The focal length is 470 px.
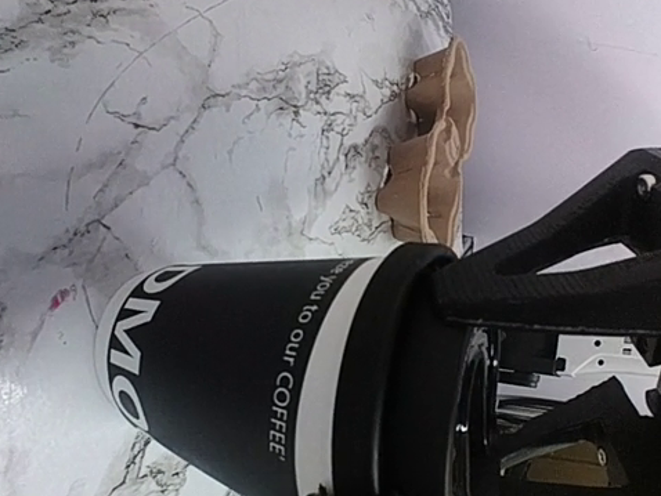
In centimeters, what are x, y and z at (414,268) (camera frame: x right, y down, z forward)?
(1.8, 0.4, 9.9)

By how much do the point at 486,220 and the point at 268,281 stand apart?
0.59 metres

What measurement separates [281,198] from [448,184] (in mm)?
202

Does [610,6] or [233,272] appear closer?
[233,272]

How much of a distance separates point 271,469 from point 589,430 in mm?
116

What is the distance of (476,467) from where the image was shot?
11.9 cm

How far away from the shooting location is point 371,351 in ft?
0.29

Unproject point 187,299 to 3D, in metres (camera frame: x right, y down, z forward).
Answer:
(-0.040, 0.014, 0.125)

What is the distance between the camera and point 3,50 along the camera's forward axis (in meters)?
0.11

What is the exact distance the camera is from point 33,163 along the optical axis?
12.4cm

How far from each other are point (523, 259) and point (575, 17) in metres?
0.58

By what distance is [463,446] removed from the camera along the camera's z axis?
0.10 metres

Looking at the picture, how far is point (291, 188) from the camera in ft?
0.82

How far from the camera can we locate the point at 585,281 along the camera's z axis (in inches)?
3.20

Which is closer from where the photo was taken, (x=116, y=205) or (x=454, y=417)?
(x=454, y=417)

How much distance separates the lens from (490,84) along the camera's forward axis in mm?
593

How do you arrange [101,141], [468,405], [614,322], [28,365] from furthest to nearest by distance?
[101,141], [28,365], [468,405], [614,322]

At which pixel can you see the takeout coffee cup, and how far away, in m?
[249,386], 0.099 m
